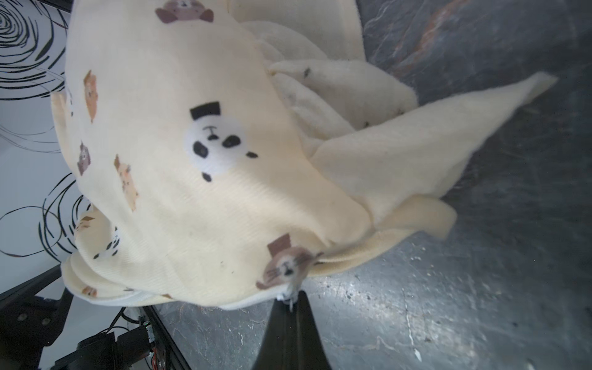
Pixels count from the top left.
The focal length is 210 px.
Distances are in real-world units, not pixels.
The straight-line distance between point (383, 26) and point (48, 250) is 907 mm.
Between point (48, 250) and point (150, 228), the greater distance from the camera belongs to point (48, 250).
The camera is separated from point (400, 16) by 127 mm.
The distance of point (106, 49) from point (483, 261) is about 241 mm.
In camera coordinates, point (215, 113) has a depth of 84 mm.
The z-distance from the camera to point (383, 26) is 133 mm.
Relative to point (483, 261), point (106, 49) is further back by 21 mm.
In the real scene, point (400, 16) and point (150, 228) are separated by 190 mm, point to point.
